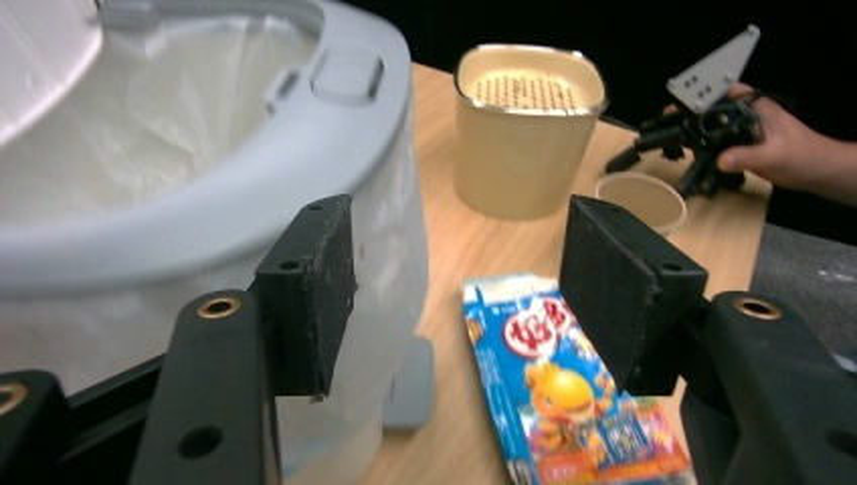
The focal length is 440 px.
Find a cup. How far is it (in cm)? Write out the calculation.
Location: (530, 87)
Endpoints: (531, 47), (531, 217)
Span in pixels = 217 - 47 = 170 px
Real span ≈ 18.4 cm
Distance = focal length × real span / span in pixels = 440 × 18.4 / 170 = 47.6 cm
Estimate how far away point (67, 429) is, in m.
0.061
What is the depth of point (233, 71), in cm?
22.6
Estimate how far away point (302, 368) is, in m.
0.078
